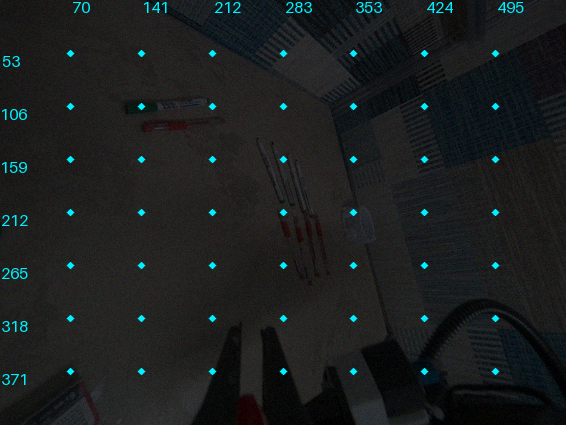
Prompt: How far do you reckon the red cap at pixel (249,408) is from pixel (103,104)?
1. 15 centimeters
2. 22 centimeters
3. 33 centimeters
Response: 3

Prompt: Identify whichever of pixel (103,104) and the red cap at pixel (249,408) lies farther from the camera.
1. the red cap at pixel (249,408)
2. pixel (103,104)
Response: 2

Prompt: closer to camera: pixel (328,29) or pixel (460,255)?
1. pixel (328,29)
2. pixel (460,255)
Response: 1

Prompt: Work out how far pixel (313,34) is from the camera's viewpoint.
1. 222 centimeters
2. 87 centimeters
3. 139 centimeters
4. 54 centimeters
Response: 4

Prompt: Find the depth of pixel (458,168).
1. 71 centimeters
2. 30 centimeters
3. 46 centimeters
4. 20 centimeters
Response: 1

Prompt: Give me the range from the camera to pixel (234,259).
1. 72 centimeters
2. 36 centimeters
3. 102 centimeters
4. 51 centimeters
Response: 2

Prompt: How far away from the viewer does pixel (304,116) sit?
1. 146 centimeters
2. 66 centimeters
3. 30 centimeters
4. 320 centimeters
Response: 2

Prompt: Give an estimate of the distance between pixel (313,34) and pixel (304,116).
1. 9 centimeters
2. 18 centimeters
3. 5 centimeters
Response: 2

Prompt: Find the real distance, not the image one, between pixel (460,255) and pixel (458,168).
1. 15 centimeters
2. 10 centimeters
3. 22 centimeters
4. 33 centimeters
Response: 3

